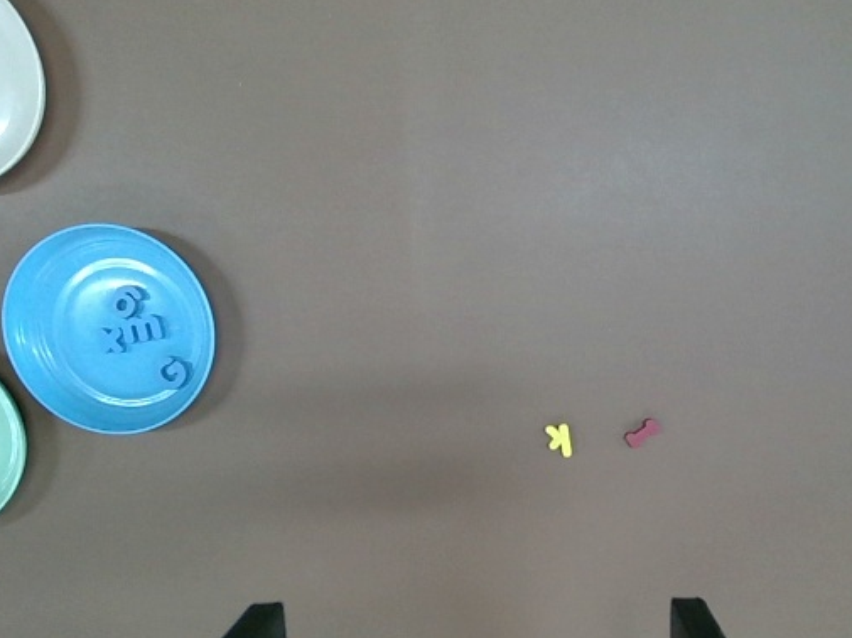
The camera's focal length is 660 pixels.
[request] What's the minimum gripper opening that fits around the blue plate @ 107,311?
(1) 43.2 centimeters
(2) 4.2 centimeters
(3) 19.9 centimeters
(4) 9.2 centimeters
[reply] 3
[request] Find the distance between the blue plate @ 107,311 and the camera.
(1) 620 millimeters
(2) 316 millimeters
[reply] 1
